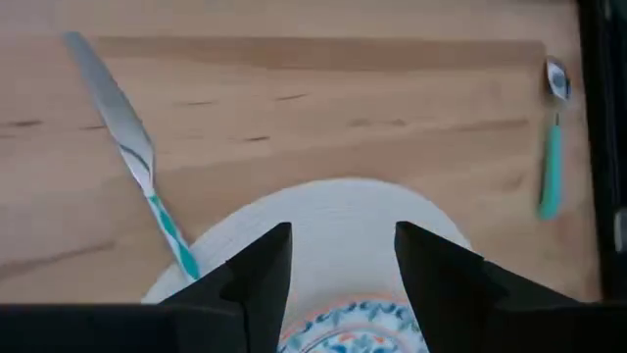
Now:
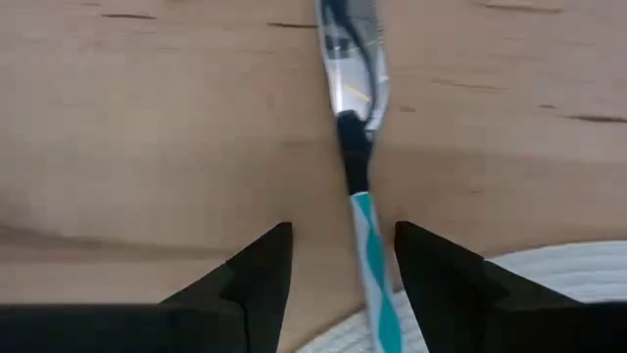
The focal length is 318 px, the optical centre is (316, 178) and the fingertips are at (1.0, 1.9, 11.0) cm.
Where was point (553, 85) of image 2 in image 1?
[231, 129]
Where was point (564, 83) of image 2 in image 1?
[236, 127]
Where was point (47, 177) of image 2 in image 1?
out of view
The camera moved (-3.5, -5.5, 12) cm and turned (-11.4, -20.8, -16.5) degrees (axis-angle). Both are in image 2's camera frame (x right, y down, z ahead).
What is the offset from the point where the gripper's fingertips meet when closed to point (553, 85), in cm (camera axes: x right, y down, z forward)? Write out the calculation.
Match in image 1: (231, 129)
Lens distortion: small
Corrected for the turn = (231, 129) rotated by (11.4, 20.8, 16.5) degrees = (373, 57)
Disparity in x = 373 - 553 = -180 px
Pixels from centre = 373 - 316 = 57 px
Depth = (focal length * move right - pixels from centre * move ahead) / disparity = (318 * (-3.5) - 57 * 12) / (-180) = (-1113 - 684) / (-180) = -1797 / (-180) = 10.0 cm
Right of the camera = (x - centre x) * depth / focal length = (553 - 316) * 10.0 / 318 = 7.5 cm
Down from the camera = (y - centre y) * depth / focal length = (85 - 178) * 10.0 / 318 = -2.9 cm
Offset = (right, down, depth) - fingertips = (7.5, -2.9, 10.0) - (1.0, 1.9, 11.0) = (6.5, -4.8, -1.0) cm
Between the fingers? no
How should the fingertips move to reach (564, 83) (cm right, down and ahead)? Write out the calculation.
Match in image 1: (236, 127)
Lens distortion: small
Corrected for the turn = (236, 127) rotated by (11.4, 20.8, 16.5) degrees = (379, 56)
Disparity in x = 379 - 564 = -185 px
Pixels from centre = 379 - 316 = 63 px
Depth = (focal length * move right - pixels from centre * move ahead) / disparity = (318 * (-3.5) - 63 * 12) / (-185) = (-1113 - 756) / (-185) = -1869 / (-185) = 10.1 cm
Right of the camera = (x - centre x) * depth / focal length = (564 - 316) * 10.1 / 318 = 7.9 cm
Down from the camera = (y - centre y) * depth / focal length = (83 - 178) * 10.1 / 318 = -3.0 cm
Offset = (right, down, depth) - fingertips = (7.9, -3.0, 10.1) - (1.0, 1.9, 11.0) = (6.9, -4.9, -0.9) cm
Between the fingers? no
